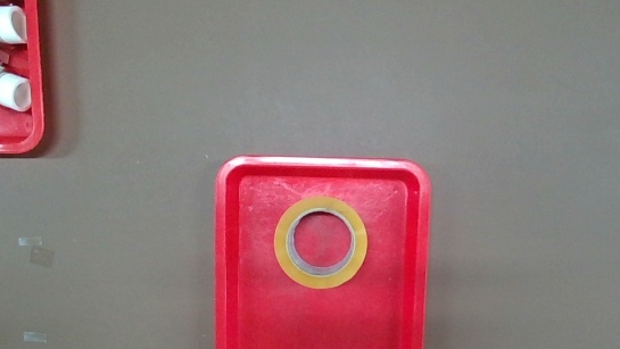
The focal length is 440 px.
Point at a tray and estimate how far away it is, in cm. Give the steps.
Position in the image: (250, 337)
Opposite edges: (215, 284), (426, 289)
Apparent span = sqrt((426 - 215)^2 + (289 - 284)^2) = 211 px
Actual span ≈ 26.7 cm
Distance = focal length * actual span / apparent span = 440 * 26.7 / 211 = 55.7 cm
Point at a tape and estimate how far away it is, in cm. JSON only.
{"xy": [320, 243], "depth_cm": 57.8}
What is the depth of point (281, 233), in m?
0.527
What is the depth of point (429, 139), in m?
0.564
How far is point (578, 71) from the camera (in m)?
0.553
